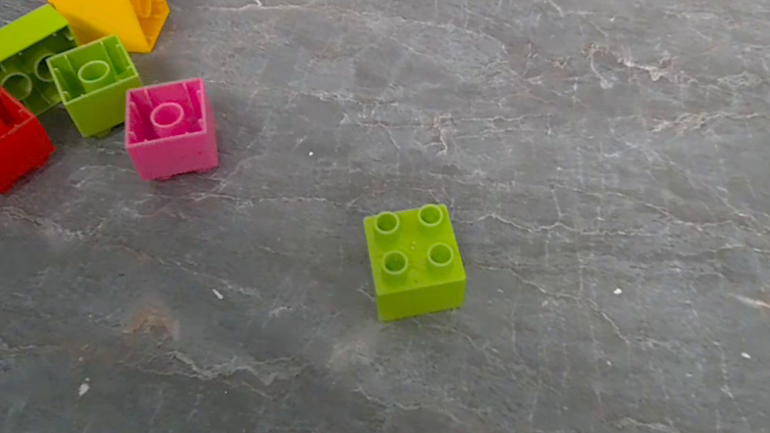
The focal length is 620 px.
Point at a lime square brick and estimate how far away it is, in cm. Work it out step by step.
Position in the image: (413, 248)
Edge pixels: (406, 210), (425, 312)
Span in the image = sqrt((425 - 406)^2 + (312 - 210)^2) = 104 px
Real span ≈ 3.6 cm
Distance from the camera = focal length * real span / span in the image = 620 * 3.6 / 104 = 21.5 cm
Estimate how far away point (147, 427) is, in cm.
20.5
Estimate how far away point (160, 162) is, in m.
0.253
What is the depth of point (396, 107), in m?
0.286
